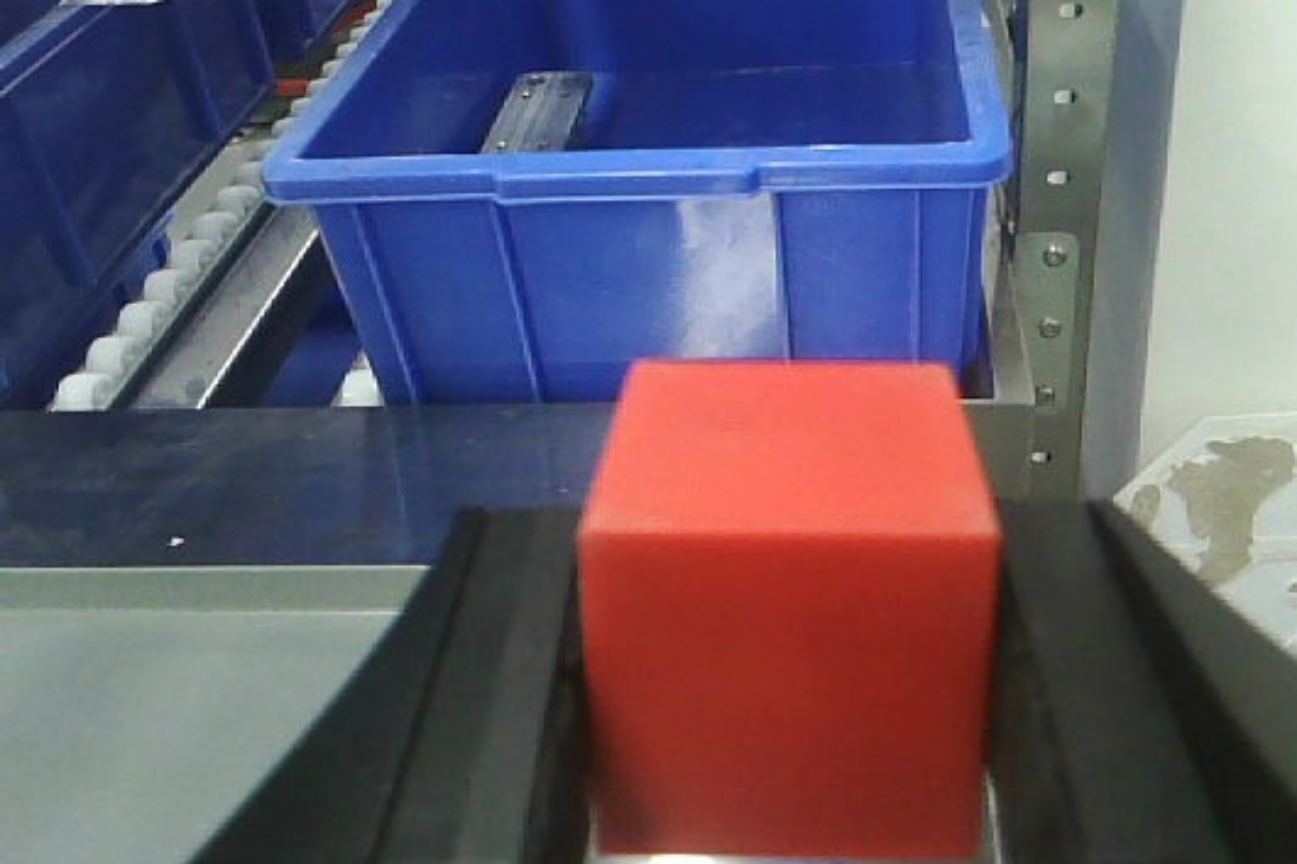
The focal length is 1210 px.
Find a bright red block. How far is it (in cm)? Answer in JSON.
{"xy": [791, 532], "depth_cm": 9.1}
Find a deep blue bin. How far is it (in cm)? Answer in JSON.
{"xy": [774, 187], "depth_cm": 53.9}
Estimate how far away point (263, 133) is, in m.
0.926
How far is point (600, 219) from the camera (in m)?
0.562
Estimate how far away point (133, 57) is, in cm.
78.5
